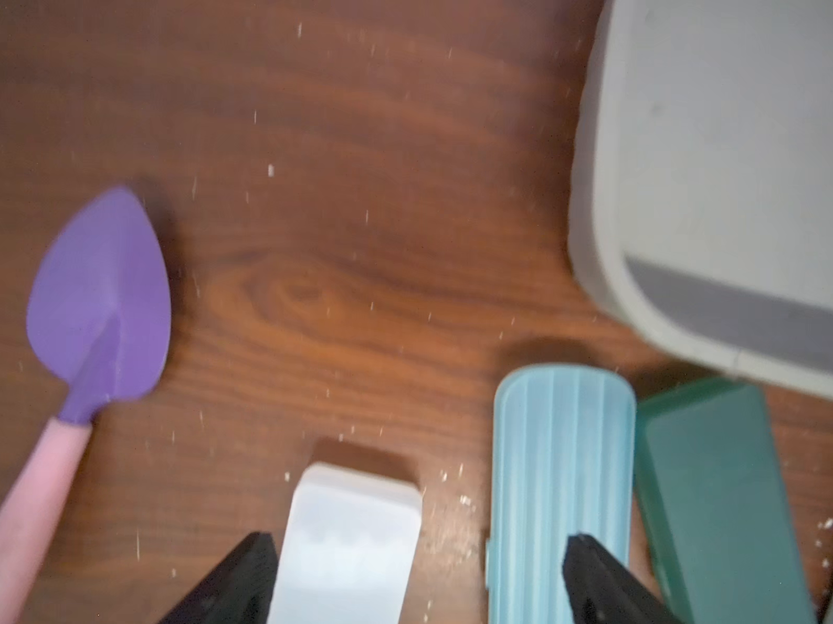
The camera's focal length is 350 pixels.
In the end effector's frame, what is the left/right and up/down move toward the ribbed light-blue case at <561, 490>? Right 7.9 cm / down 7.4 cm.
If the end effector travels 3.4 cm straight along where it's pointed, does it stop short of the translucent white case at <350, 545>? Yes.
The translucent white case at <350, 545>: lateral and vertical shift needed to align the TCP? Left 3.6 cm / down 8.9 cm.
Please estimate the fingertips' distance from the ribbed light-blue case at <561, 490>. 13.2 cm.
